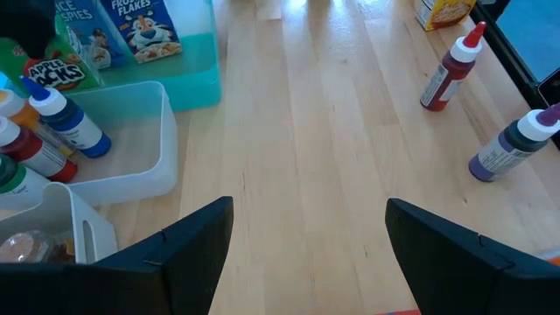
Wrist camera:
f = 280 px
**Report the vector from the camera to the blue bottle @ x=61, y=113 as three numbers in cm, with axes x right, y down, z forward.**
-23.2, -4.9, 29.4

